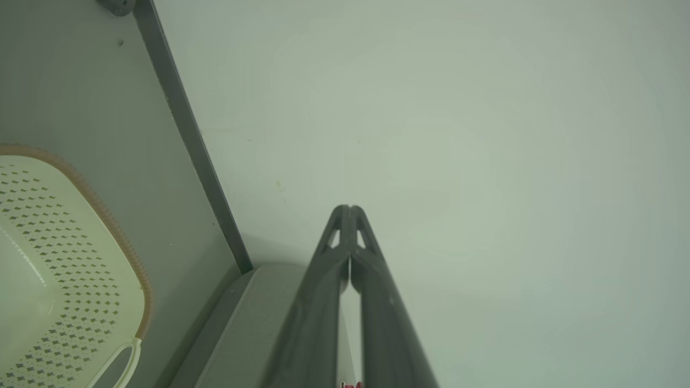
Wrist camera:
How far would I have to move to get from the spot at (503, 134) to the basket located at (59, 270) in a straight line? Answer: 32.2 inches
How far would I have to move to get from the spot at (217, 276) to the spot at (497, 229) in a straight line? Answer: 31.2 inches
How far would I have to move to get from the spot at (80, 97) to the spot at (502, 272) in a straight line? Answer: 41.0 inches
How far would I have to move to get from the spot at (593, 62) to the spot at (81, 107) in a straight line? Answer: 36.5 inches
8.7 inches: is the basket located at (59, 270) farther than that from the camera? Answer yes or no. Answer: yes
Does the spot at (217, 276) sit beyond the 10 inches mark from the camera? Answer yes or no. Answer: yes
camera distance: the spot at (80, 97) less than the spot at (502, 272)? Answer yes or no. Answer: yes
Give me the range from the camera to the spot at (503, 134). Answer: 22.7 inches
